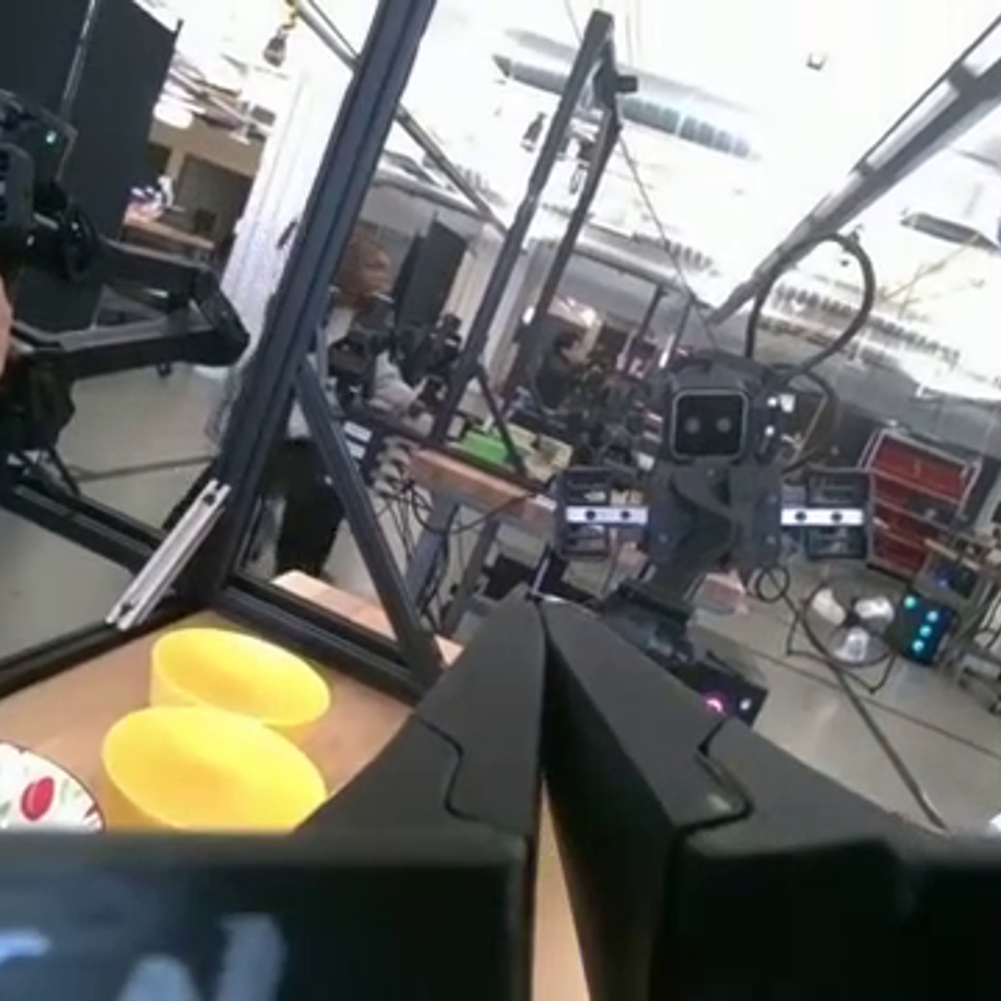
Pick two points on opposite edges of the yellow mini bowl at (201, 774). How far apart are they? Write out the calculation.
True span: about 12.5 cm
Opposite edges: (104, 768), (315, 768)
Span in the image = 315 - 104 = 211 px
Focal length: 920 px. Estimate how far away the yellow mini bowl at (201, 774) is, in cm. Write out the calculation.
Distance from the camera = focal length * true span / span in the image = 920 * 12.5 / 211 = 54.5 cm
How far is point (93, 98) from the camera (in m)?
3.117
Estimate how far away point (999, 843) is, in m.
0.036
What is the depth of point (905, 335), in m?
4.392
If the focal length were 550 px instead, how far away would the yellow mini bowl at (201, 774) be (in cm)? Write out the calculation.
Distance from the camera = focal length * true span / span in the image = 550 * 12.5 / 211 = 32.6 cm
